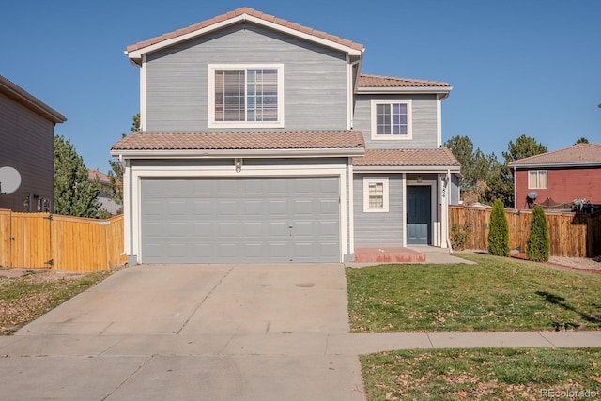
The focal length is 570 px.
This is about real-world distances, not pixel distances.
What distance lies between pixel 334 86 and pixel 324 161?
2.25 meters

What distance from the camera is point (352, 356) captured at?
7.76 m

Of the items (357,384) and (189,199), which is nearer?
(357,384)

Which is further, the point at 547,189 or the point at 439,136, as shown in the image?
the point at 547,189

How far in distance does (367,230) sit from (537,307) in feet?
30.5

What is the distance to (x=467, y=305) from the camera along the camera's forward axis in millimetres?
10258

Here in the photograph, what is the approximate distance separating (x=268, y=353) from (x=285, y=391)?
164cm

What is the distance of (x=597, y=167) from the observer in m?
34.6

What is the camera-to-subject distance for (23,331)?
9539 mm

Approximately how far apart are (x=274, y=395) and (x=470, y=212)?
15453mm

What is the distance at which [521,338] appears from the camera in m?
8.36

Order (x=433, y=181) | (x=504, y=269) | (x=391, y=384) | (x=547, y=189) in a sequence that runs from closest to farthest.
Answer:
(x=391, y=384) < (x=504, y=269) < (x=433, y=181) < (x=547, y=189)

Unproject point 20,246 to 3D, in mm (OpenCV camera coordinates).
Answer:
(-8312, 1364, 16766)

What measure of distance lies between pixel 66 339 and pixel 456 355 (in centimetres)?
602

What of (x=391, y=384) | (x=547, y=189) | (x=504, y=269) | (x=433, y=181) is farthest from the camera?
(x=547, y=189)

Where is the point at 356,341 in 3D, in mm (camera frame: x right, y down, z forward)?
(842, 2123, 8523)

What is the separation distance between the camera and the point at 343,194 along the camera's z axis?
47.6 feet

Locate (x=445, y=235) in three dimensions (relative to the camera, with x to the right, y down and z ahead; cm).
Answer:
(491, 118, 1912)

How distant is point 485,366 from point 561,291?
17.2ft

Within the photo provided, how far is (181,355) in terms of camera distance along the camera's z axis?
8.10 metres

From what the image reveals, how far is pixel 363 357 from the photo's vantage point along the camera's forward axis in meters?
7.64

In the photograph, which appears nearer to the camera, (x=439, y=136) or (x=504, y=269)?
(x=504, y=269)

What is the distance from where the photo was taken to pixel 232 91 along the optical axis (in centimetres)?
1543
